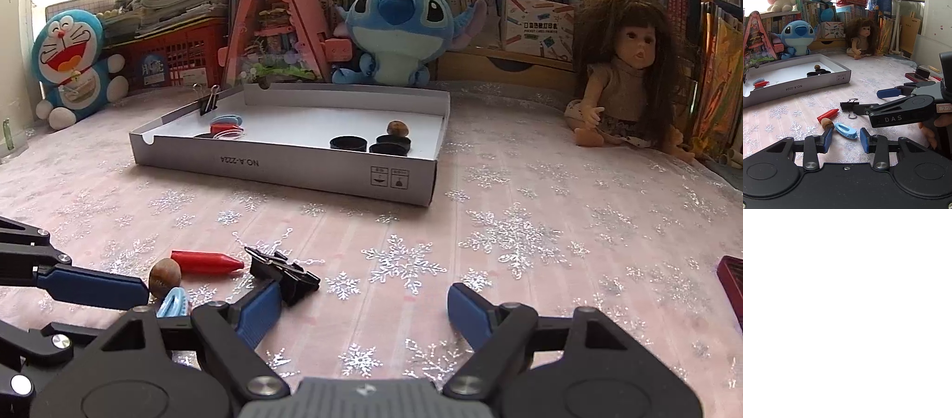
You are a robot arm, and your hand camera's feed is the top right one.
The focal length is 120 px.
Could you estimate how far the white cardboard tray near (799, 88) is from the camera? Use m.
About 0.249m.
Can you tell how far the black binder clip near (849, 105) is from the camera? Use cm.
About 21.9cm.
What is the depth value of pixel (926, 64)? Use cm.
About 65.1cm.
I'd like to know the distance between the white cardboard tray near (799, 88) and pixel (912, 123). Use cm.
About 22.8cm.
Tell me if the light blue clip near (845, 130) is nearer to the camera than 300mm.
Yep.
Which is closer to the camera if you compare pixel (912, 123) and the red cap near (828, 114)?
Pixel (912, 123).
